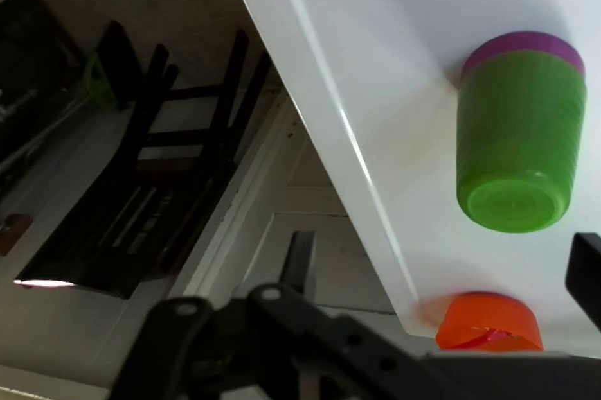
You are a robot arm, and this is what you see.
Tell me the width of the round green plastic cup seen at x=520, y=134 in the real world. Just about 6.5 centimeters.
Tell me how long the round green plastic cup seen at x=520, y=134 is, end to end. 11.6 centimeters end to end.
